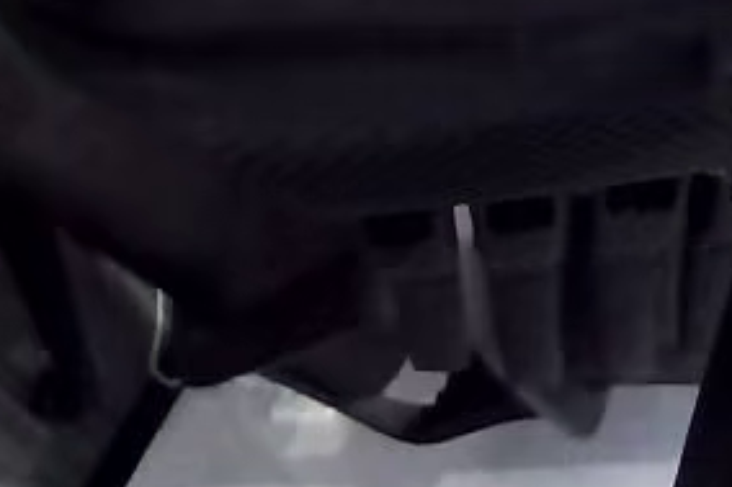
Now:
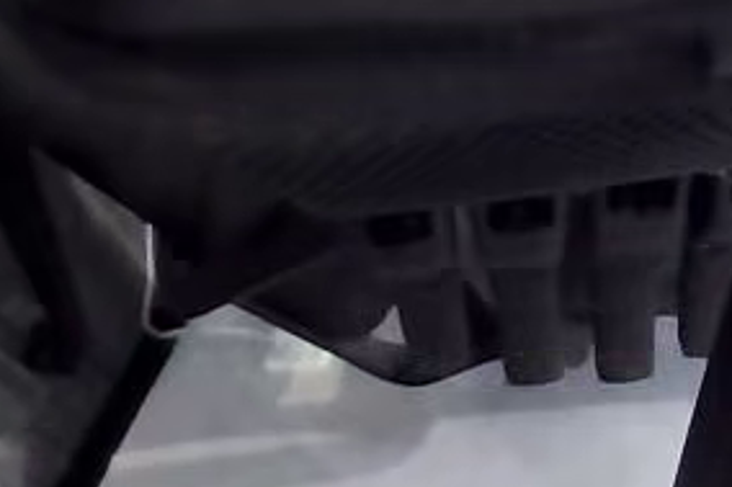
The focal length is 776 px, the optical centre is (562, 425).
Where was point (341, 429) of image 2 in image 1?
[347, 482]
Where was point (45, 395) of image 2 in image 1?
[49, 441]
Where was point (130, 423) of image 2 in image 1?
[132, 471]
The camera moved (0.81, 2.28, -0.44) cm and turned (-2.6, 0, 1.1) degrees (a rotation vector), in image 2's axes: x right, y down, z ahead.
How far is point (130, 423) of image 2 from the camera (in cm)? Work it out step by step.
Same point in image 1: (132, 471)
Lens distortion: small
With the camera's turn undone = (132, 471) rotated by (2.6, 0, -1.1) degrees = (133, 444)
Disparity in y = 444 - 423 = 21 px
Pixels from centre = 444 - 425 = 19 px
Depth = (focal length · move down - pixels from centre · move ahead) / disparity = (776 · 2.28 - 19 · (-0.44)) / 21 = (1769.28 - (-8.36)) / 21 = 1777.64 / 21 = 84.6 cm
